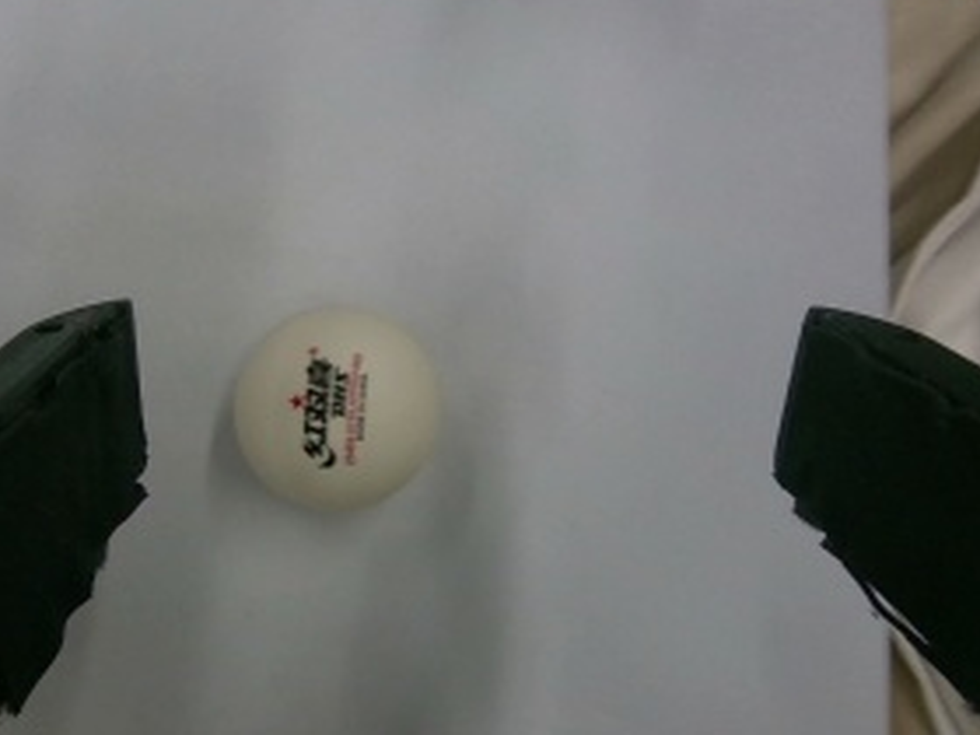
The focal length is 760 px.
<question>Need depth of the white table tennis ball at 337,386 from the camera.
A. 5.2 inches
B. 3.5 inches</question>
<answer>A</answer>
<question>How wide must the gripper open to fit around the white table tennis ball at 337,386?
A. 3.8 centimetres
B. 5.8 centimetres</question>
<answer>A</answer>
